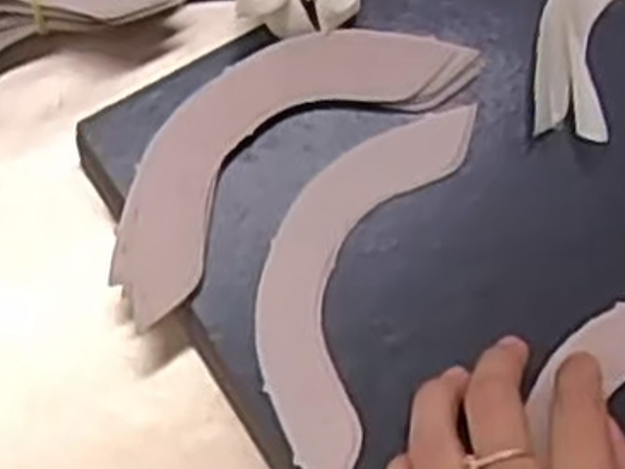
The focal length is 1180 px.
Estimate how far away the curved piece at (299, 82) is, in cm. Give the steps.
Endpoints: (126, 316), (469, 49)
Real span ~ 17.2 cm
Span in the image = sqrt((469 - 126)**2 + (316 - 49)**2) = 435 px
Depth = focal length * real span / span in the image = 1180 * 17.2 / 435 = 46.7 cm
